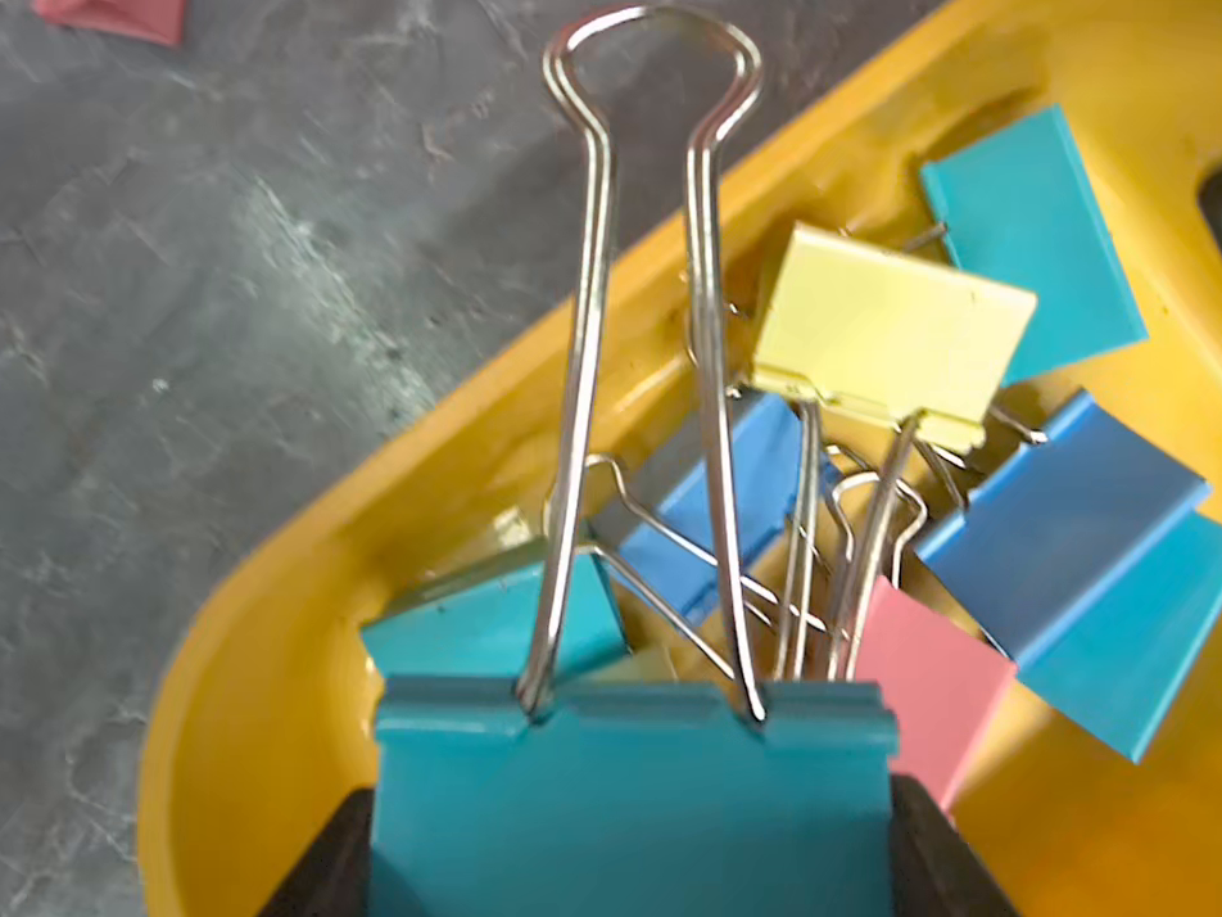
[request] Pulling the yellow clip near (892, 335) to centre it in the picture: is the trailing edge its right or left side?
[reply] Right.
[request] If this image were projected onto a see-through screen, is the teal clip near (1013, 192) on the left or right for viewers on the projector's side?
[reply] Right.
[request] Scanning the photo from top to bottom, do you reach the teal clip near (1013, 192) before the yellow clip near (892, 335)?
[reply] Yes.
